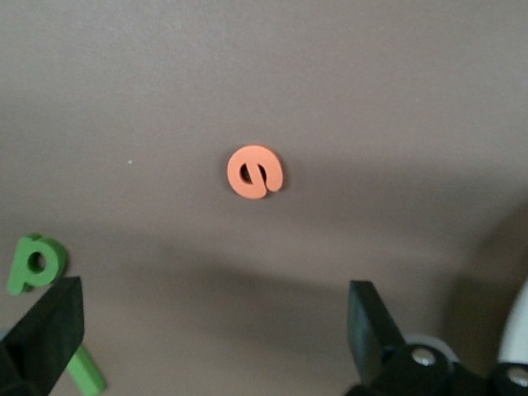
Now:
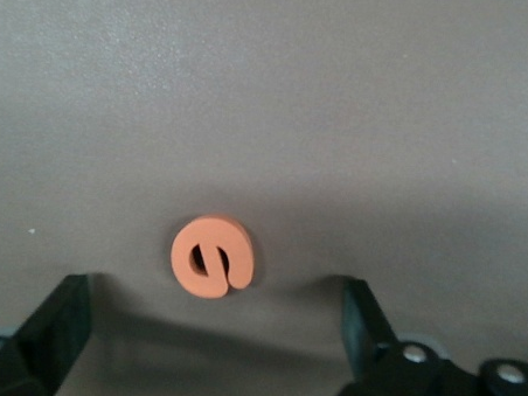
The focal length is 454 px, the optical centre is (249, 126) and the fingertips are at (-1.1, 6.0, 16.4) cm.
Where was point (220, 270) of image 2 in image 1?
[261, 180]
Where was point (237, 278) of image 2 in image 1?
[272, 185]
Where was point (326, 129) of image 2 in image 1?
[331, 82]
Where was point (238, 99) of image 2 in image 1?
[267, 64]
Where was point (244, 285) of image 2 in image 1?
[277, 189]
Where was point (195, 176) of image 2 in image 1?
[240, 118]
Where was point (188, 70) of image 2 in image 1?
[231, 45]
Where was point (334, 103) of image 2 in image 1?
[334, 64]
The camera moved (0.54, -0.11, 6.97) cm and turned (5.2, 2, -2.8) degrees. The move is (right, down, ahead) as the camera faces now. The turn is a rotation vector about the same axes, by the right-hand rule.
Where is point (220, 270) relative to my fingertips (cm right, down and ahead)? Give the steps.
In image 1: (261, 180)
Lens distortion: small
With the camera's turn undone = (261, 180) rotated by (-5.2, -2, 2.8) degrees = (241, 222)
Parallax in y = 222 - 270 = -48 px
Pixels from centre = 222 - 126 = 96 px
Depth = (focal length * move down - pixels from centre * move ahead) / parallax = (454 * (-0.11) - 96 * 6.97) / (-48) = (-49.94 - 669.12) / (-48) = -719.06 / (-48) = 15.0 cm
Right of the camera = (x - centre x) * depth / focal length = (220 - 249) * 15.0 / 454 = -1.0 cm
Down from the camera = (y - centre y) * depth / focal length = (270 - 126) * 15.0 / 454 = 4.8 cm
From the fingertips = (right, down, depth) - fingertips = (-1.0, 4.8, 15.0) - (-1.1, 6.0, 16.4) = (0.1, -1.2, -1.4) cm
Between the fingers? maybe
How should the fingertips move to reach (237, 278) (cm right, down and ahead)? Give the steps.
In image 1: (272, 185)
Lens distortion: small
With the camera's turn undone = (272, 185) rotated by (-5.2, -2, 2.8) degrees = (252, 228)
Parallax in y = 228 - 278 = -50 px
Pixels from centre = 228 - 126 = 102 px
Depth = (focal length * move down - pixels from centre * move ahead) / parallax = (454 * (-0.11) - 102 * 6.97) / (-50) = (-49.94 - 710.94) / (-50) = -760.88 / (-50) = 15.2 cm
Right of the camera = (x - centre x) * depth / focal length = (237 - 249) * 15.2 / 454 = -0.4 cm
Down from the camera = (y - centre y) * depth / focal length = (278 - 126) * 15.2 / 454 = 5.1 cm
From the fingertips = (right, down, depth) - fingertips = (-0.4, 5.1, 15.2) - (-1.1, 6.0, 16.4) = (0.7, -0.9, -1.2) cm
Between the fingers? yes
